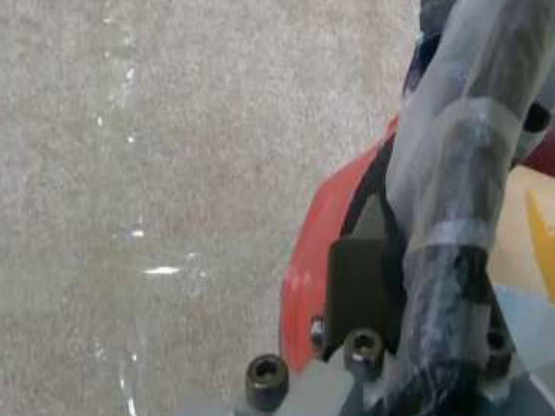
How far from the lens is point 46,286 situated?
38.4 centimetres

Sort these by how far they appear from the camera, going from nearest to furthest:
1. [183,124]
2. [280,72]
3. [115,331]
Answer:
[115,331] < [183,124] < [280,72]

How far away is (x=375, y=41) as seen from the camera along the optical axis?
57.7 cm

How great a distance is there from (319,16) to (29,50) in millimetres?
287

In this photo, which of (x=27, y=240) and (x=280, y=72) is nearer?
(x=27, y=240)

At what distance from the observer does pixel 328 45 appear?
1.798ft

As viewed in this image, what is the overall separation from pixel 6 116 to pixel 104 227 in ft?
0.320

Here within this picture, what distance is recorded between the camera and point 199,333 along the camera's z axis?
406mm

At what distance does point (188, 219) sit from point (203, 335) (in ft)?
0.250

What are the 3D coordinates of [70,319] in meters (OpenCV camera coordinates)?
(-0.150, 0.062, 0.382)

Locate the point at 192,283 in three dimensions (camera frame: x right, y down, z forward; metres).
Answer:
(-0.068, 0.047, 0.416)

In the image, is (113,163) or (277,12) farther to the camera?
(277,12)

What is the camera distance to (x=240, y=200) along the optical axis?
45.3cm

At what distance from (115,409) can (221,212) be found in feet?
0.479

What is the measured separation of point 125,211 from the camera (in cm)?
41.8

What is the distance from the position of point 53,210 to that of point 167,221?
8.4cm

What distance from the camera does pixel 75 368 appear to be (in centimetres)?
37.4

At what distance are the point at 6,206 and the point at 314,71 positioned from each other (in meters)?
0.297

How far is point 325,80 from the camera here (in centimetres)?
53.0

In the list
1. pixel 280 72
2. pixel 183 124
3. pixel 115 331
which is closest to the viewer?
pixel 115 331

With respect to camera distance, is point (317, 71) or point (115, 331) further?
point (317, 71)

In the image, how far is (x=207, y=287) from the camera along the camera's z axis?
419 millimetres

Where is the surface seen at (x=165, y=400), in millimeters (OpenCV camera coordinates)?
(-84, 112, 387)
